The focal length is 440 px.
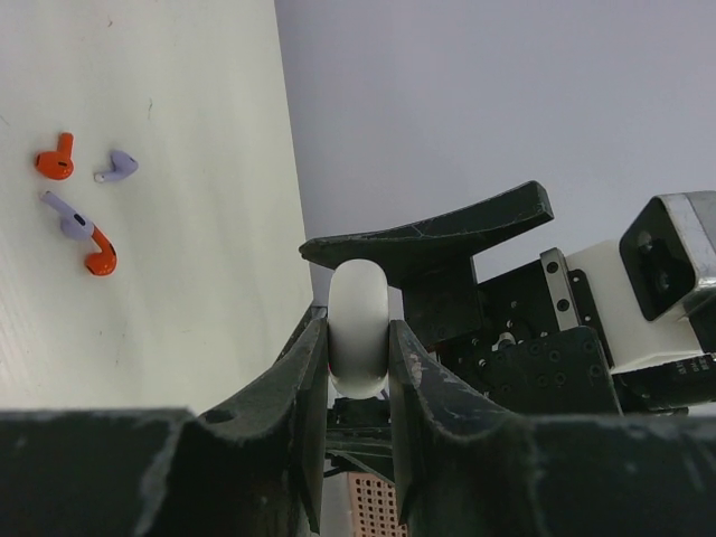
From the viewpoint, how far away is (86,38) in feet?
0.877

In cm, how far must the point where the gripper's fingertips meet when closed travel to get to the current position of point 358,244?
7.1

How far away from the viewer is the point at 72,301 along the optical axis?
9.75 inches

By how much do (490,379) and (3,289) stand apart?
0.237 metres

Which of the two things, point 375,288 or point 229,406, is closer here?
point 229,406

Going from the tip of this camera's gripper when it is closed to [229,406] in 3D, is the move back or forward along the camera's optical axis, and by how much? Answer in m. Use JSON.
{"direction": "back", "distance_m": 0.073}

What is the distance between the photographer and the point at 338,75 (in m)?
0.702

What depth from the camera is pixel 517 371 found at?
0.199 m

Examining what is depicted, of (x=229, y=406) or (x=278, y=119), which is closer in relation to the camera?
(x=229, y=406)

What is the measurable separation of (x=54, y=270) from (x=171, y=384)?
0.454ft

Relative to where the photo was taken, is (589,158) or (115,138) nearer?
(115,138)

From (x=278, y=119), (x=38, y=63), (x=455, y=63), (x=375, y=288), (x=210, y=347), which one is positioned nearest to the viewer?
(x=375, y=288)

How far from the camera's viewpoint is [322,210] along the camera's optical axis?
30.67 inches

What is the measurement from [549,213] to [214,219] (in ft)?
1.043

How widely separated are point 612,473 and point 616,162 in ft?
2.556

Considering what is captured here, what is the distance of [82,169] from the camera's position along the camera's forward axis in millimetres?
259

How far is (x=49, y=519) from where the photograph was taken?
0.030m

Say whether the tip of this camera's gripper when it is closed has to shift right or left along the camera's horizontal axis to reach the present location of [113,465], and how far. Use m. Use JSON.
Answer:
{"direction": "left", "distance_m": 0.016}

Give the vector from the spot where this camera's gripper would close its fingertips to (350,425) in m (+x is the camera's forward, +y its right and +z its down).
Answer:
(0.030, -0.003, 0.046)

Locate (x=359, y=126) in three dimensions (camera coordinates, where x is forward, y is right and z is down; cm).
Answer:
(72.4, -0.9, -23.3)

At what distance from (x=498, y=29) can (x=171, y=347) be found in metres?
0.630

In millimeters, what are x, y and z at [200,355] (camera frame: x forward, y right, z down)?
(384, -145, 77)

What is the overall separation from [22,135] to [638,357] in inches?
12.26

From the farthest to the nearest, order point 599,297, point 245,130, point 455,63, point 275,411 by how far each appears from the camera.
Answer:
point 455,63 → point 245,130 → point 599,297 → point 275,411

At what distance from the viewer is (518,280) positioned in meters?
0.229

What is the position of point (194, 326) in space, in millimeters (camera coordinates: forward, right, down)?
(375, -147, 51)

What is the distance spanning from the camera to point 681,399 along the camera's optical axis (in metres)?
0.222
